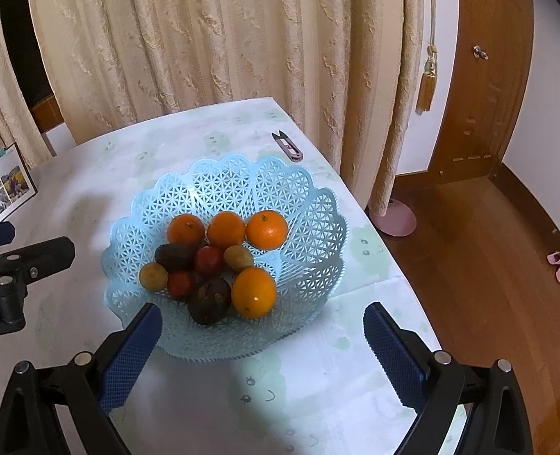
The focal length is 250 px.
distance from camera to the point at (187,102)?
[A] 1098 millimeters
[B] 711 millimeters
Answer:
B
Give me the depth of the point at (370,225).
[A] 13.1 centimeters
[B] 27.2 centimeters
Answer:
B
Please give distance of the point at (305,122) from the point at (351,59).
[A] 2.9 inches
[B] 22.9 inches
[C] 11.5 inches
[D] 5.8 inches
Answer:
C
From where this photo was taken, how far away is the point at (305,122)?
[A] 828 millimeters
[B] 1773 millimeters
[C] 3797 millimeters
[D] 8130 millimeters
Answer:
A
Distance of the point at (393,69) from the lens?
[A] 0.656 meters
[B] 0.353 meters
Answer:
A
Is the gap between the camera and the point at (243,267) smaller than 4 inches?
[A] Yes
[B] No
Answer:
B
